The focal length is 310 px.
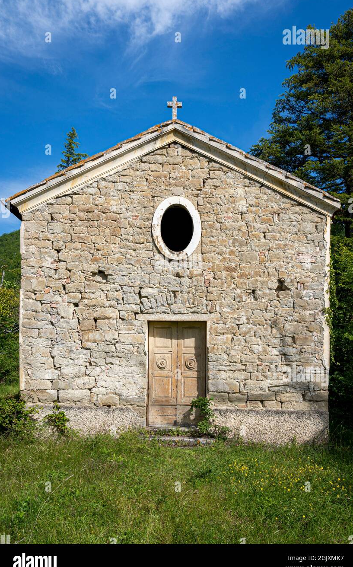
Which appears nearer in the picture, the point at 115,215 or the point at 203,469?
the point at 203,469

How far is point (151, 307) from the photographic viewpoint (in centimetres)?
598

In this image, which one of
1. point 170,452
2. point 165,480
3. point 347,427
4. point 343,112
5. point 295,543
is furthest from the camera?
point 343,112

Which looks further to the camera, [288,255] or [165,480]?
[288,255]

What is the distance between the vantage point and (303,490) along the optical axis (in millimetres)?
4322

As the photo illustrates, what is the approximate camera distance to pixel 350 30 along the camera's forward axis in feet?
38.5

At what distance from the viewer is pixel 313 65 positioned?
488 inches

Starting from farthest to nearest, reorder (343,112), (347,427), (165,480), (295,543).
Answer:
(343,112), (347,427), (165,480), (295,543)

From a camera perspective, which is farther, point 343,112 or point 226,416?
point 343,112

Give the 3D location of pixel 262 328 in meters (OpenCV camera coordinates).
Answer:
(1.63, 0.84, 5.91)

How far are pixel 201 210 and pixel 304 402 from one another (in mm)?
4100

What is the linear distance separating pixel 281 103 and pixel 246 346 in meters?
12.0

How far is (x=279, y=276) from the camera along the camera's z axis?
5.97 metres

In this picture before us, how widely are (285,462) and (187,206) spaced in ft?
15.5

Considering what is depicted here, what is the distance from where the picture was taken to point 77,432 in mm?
5801

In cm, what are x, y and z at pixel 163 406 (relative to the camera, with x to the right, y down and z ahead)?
(-25, 237, 607)

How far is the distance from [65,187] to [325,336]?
5688mm

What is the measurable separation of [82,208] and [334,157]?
10.1m

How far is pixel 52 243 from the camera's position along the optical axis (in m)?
6.05

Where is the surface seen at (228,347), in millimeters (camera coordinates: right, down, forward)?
(983, 1196, 5908)

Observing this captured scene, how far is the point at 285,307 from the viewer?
234 inches

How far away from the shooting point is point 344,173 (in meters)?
11.0

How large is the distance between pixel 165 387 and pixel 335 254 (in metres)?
5.31
